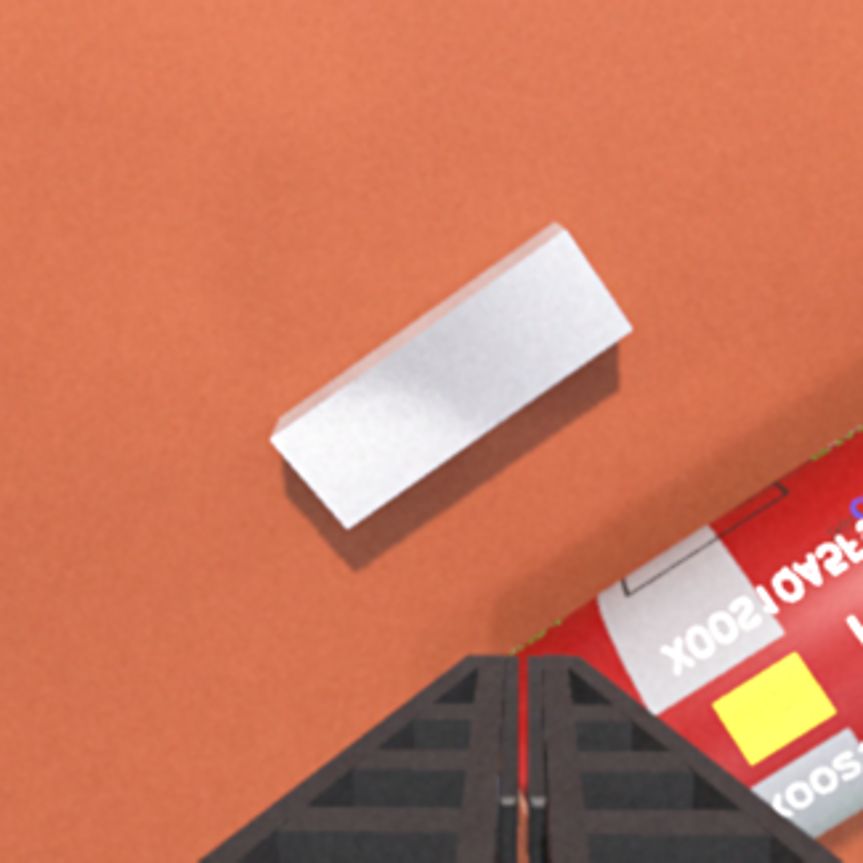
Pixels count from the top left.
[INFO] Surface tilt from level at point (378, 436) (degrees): 0
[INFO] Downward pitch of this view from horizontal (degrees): 69
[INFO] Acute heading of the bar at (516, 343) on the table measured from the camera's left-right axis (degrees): 36
